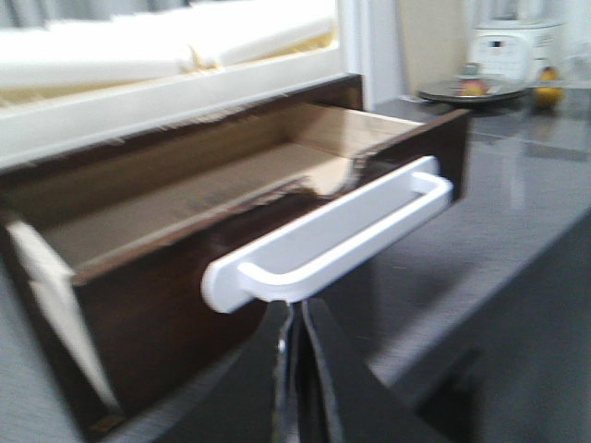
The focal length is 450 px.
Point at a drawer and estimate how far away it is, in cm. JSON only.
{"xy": [115, 226], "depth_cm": 37.1}
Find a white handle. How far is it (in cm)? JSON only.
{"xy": [300, 257], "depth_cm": 26.0}
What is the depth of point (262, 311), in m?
0.253
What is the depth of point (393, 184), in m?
0.310
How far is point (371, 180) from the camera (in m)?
0.301
